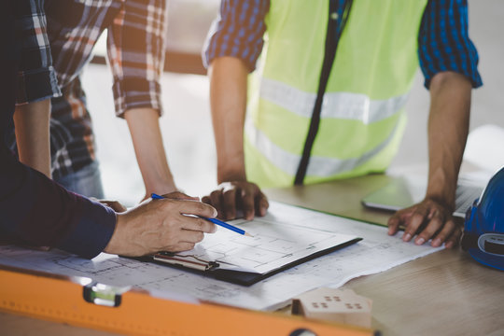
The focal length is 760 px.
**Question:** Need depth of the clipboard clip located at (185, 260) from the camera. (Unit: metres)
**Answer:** 1.03 m or so.

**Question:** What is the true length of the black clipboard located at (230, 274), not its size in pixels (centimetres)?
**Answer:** 30 cm, roughly.

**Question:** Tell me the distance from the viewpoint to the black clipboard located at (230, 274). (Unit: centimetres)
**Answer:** Approximately 100 cm.

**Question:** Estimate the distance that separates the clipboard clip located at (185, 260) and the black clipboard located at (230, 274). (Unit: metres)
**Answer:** Roughly 0.07 m.

